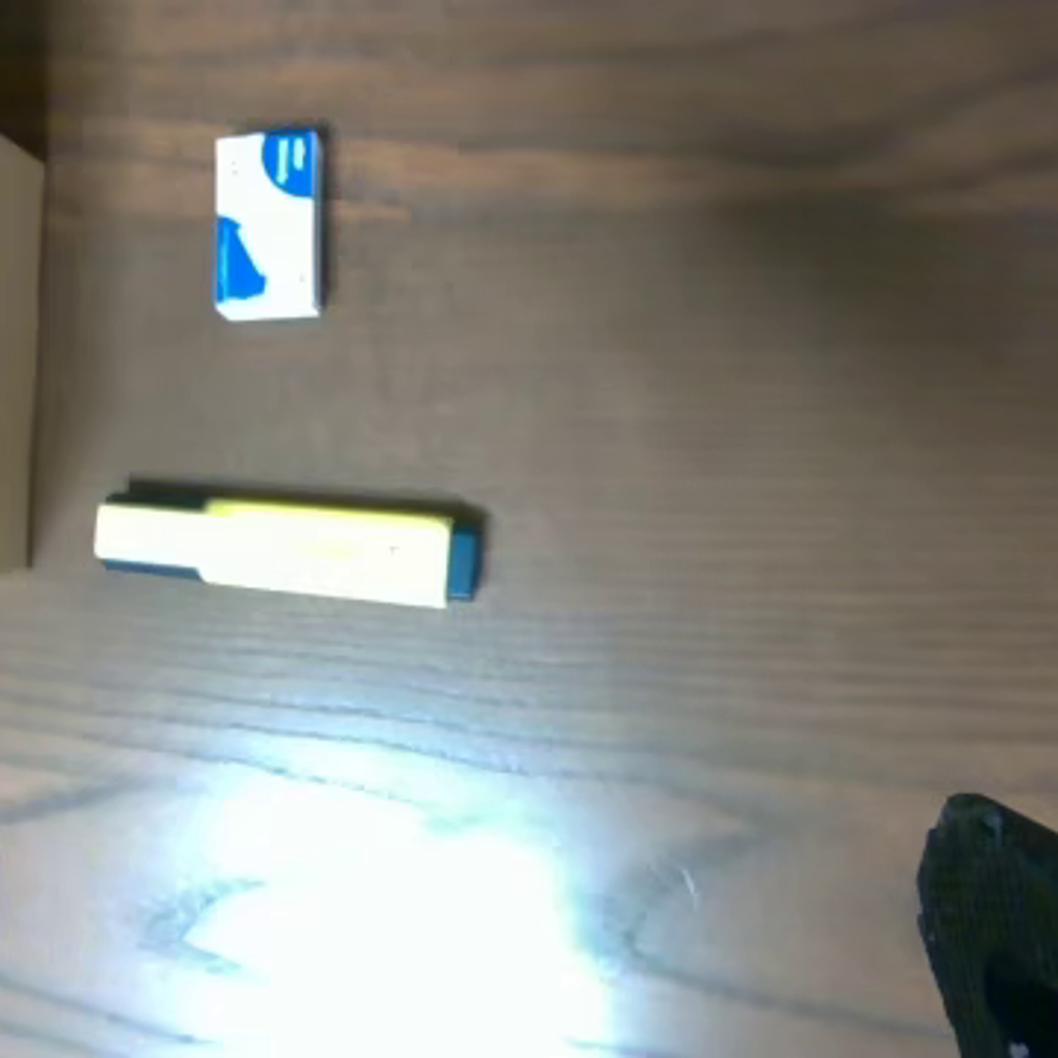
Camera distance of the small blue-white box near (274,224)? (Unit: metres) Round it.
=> 0.28
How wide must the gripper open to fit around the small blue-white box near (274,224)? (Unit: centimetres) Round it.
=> 3
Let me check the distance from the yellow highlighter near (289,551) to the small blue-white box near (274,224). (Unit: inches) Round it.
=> 4
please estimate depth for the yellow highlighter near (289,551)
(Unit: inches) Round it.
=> 11
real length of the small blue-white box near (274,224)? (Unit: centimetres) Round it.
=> 6
